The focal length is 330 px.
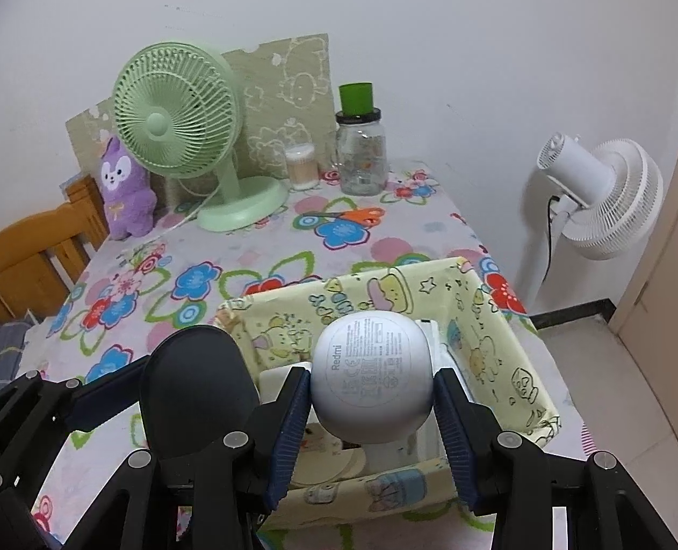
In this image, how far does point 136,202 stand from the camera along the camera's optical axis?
0.54 m

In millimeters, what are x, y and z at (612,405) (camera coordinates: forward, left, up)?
(794, -945, -450)

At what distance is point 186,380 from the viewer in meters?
0.13

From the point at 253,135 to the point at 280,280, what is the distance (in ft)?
1.17

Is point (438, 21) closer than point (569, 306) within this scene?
Yes

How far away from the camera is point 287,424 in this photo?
0.09 m

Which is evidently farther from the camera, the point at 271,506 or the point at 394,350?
the point at 394,350

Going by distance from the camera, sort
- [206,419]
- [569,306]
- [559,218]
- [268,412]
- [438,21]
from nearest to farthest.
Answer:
[268,412] < [206,419] < [438,21] < [559,218] < [569,306]

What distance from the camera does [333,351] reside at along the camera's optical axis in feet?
0.39

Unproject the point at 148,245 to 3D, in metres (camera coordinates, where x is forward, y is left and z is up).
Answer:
(0.542, 0.357, 0.058)

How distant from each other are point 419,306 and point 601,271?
3.648 feet

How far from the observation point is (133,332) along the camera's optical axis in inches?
14.70

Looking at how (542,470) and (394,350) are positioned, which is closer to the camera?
(542,470)

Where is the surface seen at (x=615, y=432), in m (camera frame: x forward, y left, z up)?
(0.717, -0.912, -0.520)

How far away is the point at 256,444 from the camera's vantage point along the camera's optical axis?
7.6cm

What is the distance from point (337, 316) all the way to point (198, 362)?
0.452 feet

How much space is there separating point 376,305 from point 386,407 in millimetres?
155

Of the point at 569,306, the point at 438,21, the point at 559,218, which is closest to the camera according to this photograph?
the point at 438,21

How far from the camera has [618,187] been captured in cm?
45.4

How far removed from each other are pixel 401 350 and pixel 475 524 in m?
0.18

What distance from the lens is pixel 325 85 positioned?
54.7 centimetres

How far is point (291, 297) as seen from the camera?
24.1 centimetres

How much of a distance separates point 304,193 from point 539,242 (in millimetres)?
667
